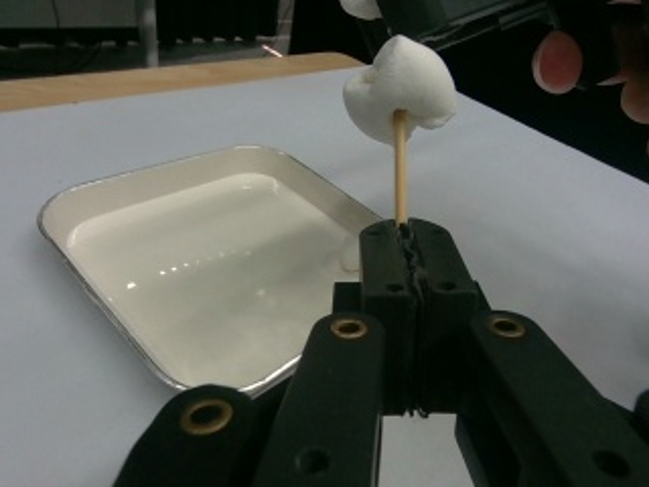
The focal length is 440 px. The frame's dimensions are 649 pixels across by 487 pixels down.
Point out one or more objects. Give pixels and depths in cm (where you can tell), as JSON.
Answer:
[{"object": "marshmallow", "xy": [398, 90], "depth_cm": 12.7}, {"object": "white tray", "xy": [112, 305]}]

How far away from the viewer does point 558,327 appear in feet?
0.802

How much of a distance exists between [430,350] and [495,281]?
0.687 feet

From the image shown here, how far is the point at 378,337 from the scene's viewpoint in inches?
2.75

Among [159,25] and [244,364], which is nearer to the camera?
[244,364]

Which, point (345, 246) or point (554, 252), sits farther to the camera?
point (554, 252)

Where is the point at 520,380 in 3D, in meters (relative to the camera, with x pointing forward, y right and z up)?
(0.058, 0.027, -0.019)

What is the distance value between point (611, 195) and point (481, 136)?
5.34 inches

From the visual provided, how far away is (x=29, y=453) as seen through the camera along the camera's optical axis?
15.5 centimetres

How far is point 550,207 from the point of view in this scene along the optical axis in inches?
13.93

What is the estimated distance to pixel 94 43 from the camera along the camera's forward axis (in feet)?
6.068

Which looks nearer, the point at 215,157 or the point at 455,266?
the point at 455,266

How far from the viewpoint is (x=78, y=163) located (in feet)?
0.933

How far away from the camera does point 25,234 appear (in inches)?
9.11

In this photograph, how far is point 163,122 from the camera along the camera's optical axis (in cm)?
34.4

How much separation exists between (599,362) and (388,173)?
0.195 meters

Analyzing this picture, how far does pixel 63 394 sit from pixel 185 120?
23.7 centimetres

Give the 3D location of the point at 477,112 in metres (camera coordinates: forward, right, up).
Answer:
(0.496, 0.178, 0.151)
